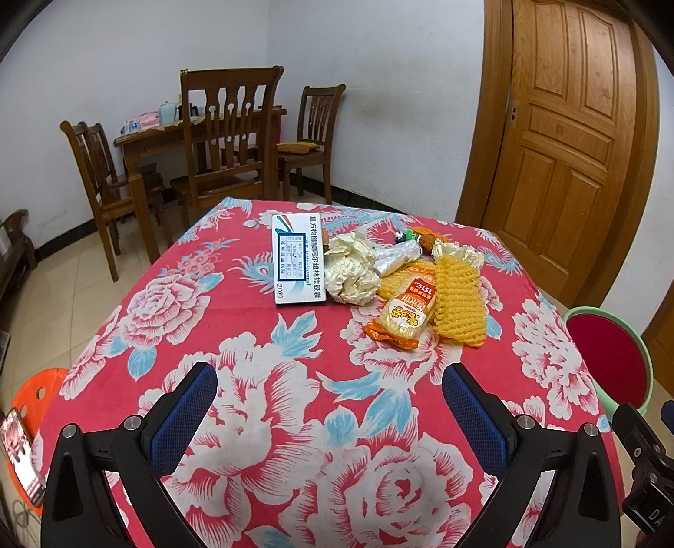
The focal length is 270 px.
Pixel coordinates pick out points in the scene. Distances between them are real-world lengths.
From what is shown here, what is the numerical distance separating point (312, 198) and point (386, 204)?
2.107 feet

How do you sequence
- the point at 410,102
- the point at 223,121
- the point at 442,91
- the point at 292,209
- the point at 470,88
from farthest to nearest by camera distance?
the point at 410,102 → the point at 442,91 → the point at 470,88 → the point at 223,121 → the point at 292,209

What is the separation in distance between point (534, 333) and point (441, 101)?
1.422 metres

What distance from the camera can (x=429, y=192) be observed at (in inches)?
58.66

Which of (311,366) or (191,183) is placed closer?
(311,366)

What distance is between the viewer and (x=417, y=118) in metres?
1.335

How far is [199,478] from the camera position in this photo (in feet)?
0.399

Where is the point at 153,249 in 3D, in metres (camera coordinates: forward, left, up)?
(1.042, 0.856, 0.125)

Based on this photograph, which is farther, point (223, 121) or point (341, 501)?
point (223, 121)

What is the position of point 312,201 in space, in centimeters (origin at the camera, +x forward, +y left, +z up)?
(204.3, 19.0, 56.4)

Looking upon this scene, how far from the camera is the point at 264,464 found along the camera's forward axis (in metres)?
0.140

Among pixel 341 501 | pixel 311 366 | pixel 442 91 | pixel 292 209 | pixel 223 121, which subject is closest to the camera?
pixel 341 501

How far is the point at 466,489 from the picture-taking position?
0.124 m

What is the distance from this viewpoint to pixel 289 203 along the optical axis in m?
0.507

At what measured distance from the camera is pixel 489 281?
1.108 feet

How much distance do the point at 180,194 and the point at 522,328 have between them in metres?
1.314

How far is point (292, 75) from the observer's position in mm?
1845

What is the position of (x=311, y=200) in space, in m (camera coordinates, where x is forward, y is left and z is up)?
(2.059, 0.198, 0.576)

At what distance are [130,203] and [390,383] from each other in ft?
4.457

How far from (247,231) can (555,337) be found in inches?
18.36

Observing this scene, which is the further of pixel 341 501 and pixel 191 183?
pixel 191 183

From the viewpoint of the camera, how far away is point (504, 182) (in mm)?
1324

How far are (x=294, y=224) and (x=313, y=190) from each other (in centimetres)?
202.6
